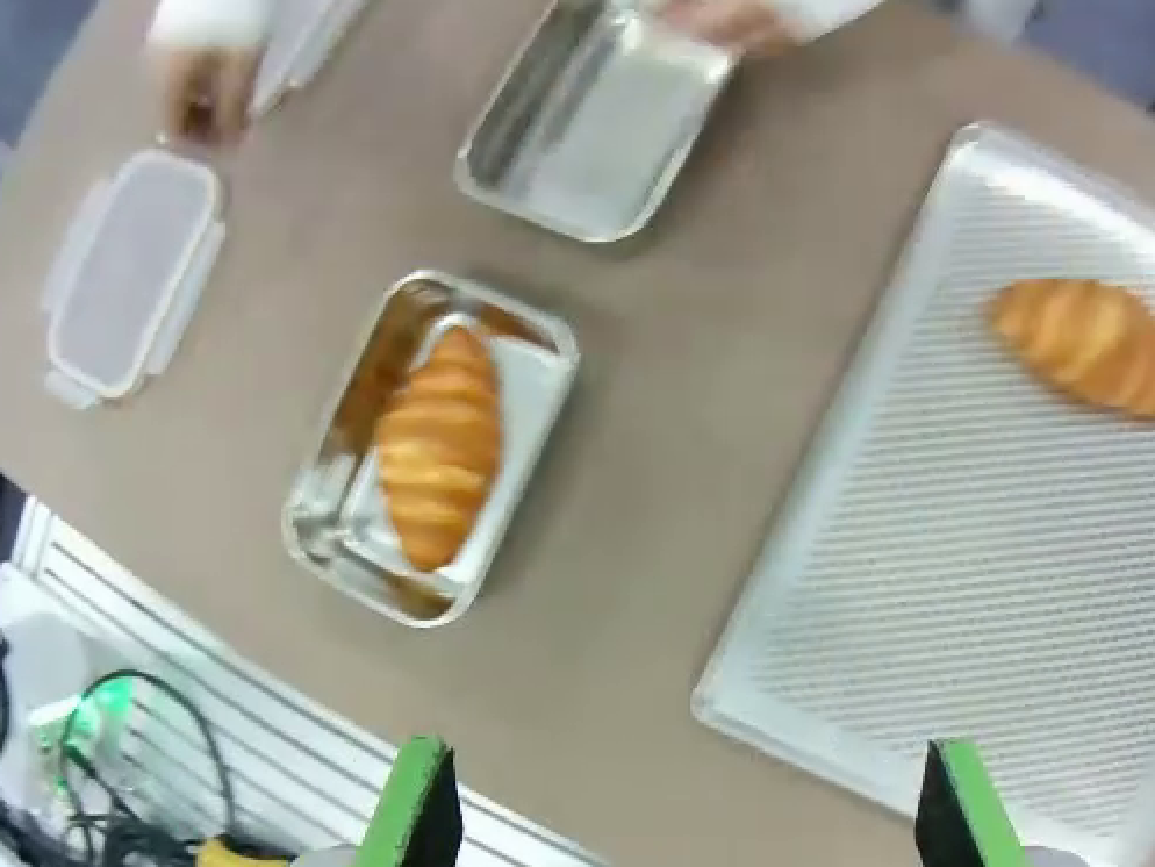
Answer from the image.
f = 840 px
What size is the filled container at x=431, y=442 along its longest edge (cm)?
19.1
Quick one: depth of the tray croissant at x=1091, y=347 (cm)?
43.2
